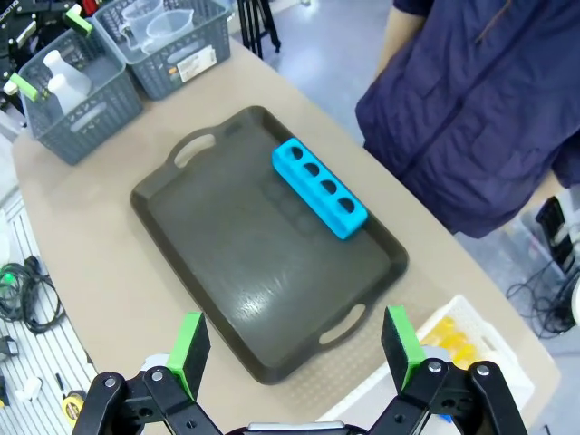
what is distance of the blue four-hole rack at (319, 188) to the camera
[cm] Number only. 48.2
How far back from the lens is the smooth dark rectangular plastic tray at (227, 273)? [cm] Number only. 49.0
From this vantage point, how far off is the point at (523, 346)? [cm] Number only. 43.3
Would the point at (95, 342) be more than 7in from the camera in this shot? Yes.
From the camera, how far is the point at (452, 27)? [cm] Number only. 39.1
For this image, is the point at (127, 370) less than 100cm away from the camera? Yes.
